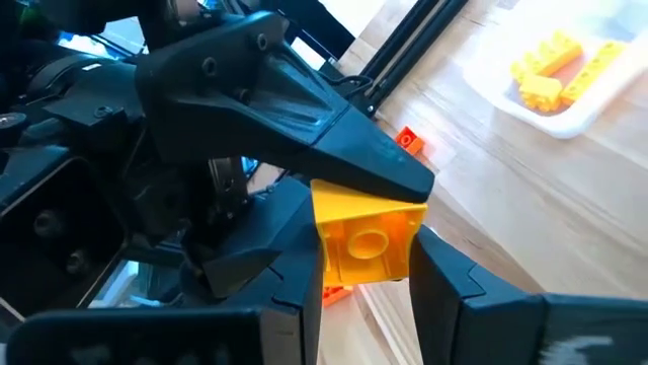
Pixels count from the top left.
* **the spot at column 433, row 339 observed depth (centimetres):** 8.0
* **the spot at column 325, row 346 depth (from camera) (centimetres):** 46.1
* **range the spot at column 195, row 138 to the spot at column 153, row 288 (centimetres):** 169.2
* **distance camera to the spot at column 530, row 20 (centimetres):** 40.7
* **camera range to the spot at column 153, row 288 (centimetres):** 151.6
